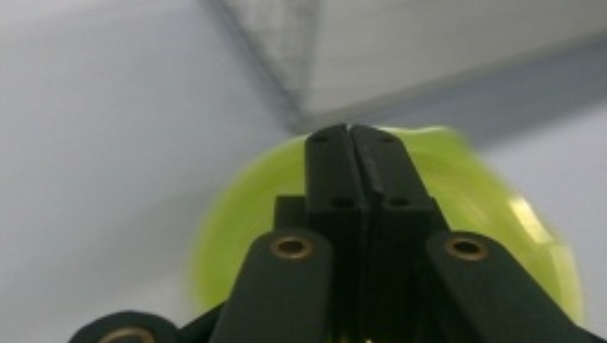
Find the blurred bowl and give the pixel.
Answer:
[473,206]

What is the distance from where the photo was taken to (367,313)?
86 millimetres

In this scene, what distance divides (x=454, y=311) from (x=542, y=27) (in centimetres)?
29.4

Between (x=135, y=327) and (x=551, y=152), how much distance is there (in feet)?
0.83

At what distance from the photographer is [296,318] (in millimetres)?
63

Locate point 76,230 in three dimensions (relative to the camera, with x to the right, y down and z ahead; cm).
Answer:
(-9.3, 2.4, 21.3)

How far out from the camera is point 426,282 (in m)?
0.07

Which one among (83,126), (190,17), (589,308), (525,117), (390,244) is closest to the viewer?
(390,244)

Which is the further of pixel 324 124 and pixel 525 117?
pixel 525 117

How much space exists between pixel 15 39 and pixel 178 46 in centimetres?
8.6

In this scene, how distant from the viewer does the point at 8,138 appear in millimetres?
238

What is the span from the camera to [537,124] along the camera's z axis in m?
0.28

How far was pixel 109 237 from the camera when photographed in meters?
0.21

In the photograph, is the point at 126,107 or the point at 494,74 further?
the point at 494,74

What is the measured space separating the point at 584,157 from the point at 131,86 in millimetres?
239

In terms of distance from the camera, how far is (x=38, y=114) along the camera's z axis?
249mm

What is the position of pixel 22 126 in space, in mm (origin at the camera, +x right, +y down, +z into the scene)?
(-132, -21, 243)

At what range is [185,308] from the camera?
0.643ft
